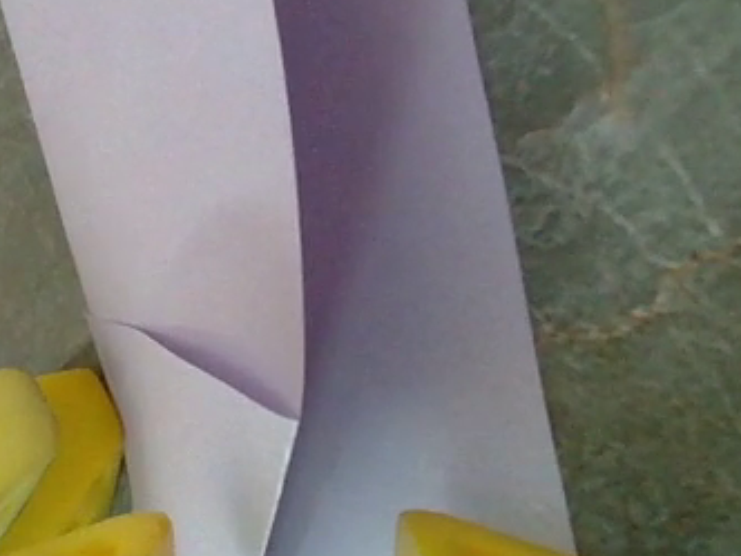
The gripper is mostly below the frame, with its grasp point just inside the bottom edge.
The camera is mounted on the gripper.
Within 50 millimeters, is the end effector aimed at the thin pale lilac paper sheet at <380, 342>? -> yes
